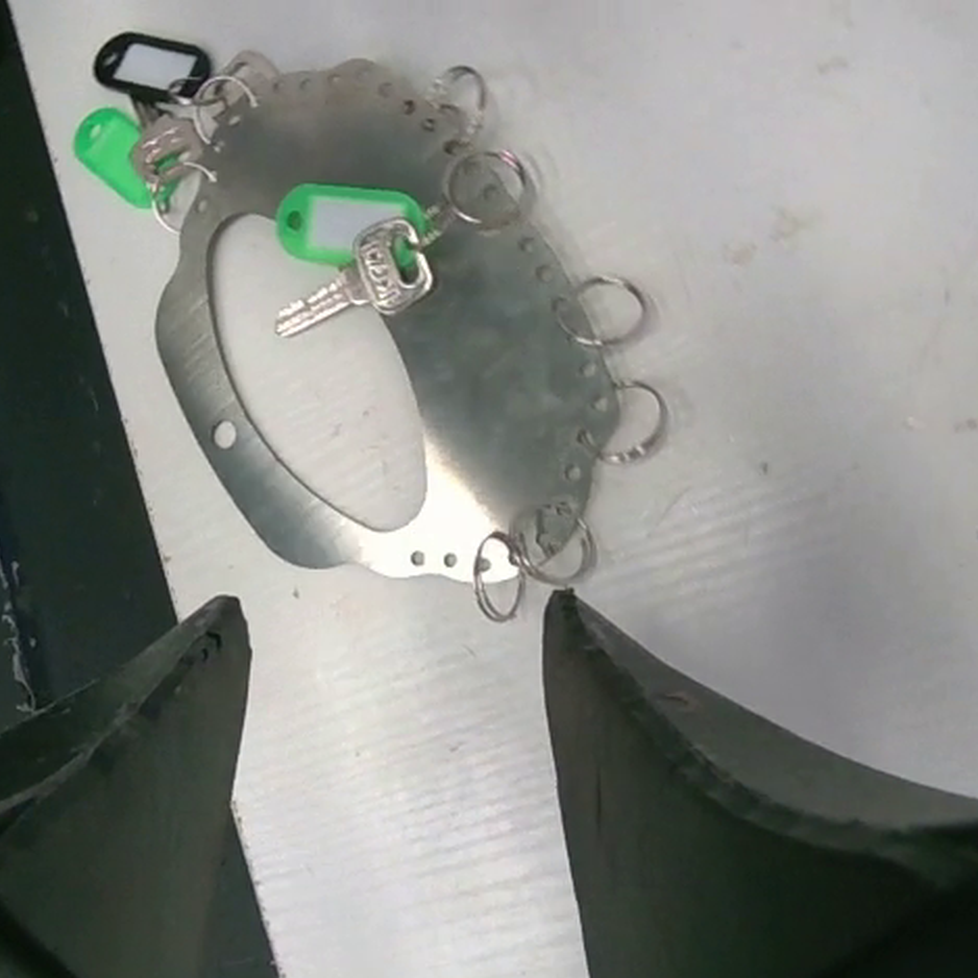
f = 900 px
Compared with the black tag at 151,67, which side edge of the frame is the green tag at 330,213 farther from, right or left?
left
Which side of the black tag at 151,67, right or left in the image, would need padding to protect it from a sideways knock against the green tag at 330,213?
right
